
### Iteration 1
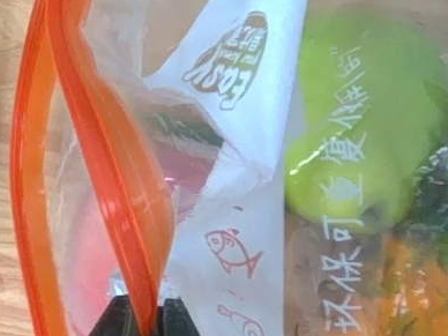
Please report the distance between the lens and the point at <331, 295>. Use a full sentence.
The point at <331, 295> is at a depth of 10.4 inches.

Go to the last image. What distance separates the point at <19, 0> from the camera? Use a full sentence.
Relative to the camera, the point at <19, 0> sits at a depth of 12.8 inches.


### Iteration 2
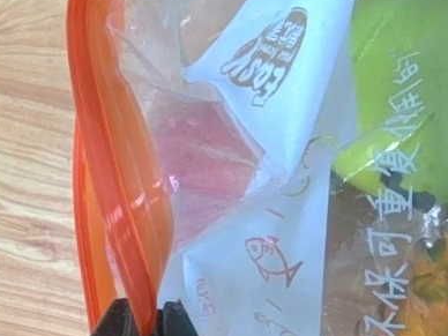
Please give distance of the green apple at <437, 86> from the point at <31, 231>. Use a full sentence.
The estimated distance from the point at <31, 231> to the green apple at <437, 86> is 7.3 inches.


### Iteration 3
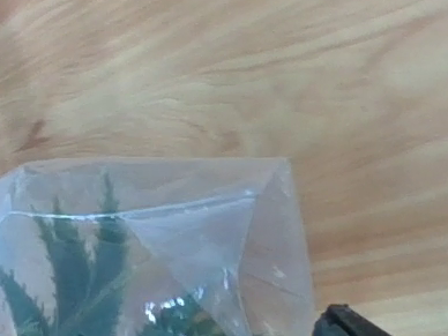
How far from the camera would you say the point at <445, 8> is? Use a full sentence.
The distance from the camera to the point at <445, 8> comes out to 9.3 inches.

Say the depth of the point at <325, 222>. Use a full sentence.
The distance from the camera to the point at <325, 222> comes out to 10.5 inches.

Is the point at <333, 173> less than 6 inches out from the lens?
no


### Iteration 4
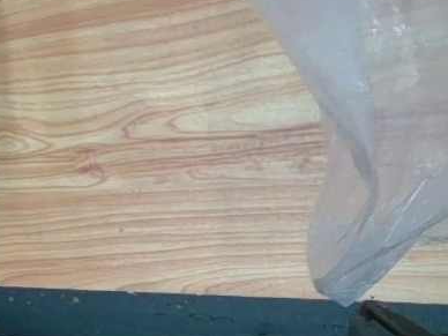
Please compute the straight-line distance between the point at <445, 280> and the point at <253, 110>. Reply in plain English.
Straight-line distance, the point at <445, 280> to the point at <253, 110>: 3.8 inches.

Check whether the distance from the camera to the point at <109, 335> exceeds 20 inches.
no

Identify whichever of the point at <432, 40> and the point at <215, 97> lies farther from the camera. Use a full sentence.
Measured from the camera, the farther of the point at <432, 40> and the point at <215, 97> is the point at <215, 97>.

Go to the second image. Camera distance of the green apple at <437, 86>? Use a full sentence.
The distance between the lens and the green apple at <437, 86> is 10.2 inches.

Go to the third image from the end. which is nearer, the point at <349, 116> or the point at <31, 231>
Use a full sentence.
Depth-wise, of the point at <349, 116> and the point at <31, 231>, the nearer is the point at <349, 116>.

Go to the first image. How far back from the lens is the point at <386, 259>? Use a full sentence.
In camera coordinates, the point at <386, 259> has a depth of 10.3 inches.

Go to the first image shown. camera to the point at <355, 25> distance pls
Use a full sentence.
The point at <355, 25> lies at roughly 10.5 inches from the camera.

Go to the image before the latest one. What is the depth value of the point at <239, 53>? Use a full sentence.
The point at <239, 53> sits 11.0 inches from the camera.

